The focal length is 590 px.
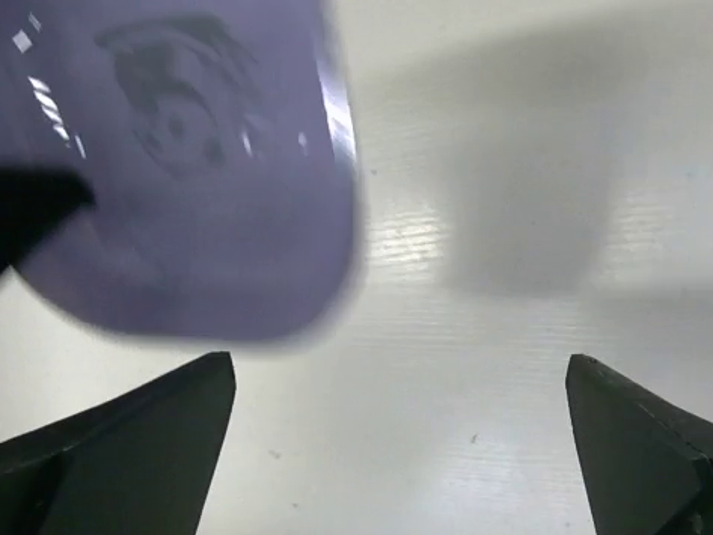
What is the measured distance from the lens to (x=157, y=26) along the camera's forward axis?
192 mm

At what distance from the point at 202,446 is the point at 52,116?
5.42 inches

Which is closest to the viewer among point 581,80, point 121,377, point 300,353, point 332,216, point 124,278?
point 332,216

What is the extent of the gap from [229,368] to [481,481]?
0.837 feet

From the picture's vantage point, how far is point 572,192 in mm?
316

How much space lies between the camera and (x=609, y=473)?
110mm

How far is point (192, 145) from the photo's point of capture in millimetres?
205

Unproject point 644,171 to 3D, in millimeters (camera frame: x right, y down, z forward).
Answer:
(149, -50, 295)

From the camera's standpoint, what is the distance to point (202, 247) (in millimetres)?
211

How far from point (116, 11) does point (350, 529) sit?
352 millimetres

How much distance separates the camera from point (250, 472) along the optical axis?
46.2 centimetres

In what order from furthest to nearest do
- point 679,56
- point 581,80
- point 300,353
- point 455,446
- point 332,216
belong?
point 300,353 → point 455,446 → point 581,80 → point 679,56 → point 332,216

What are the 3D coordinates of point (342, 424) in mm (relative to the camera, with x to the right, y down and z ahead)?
(-9, 109, 410)

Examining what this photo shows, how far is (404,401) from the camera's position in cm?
38.2

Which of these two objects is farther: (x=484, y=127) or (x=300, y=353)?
(x=300, y=353)

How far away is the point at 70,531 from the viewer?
3.34 inches

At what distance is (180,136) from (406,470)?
0.269 meters

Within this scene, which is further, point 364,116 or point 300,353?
point 300,353

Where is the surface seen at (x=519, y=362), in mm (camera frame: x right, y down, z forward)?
(96, 56, 338)

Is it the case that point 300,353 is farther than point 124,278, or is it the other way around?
point 300,353

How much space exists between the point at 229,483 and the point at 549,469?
0.859ft

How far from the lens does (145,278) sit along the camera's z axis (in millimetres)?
217

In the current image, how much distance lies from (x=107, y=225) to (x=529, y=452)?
25.6 cm
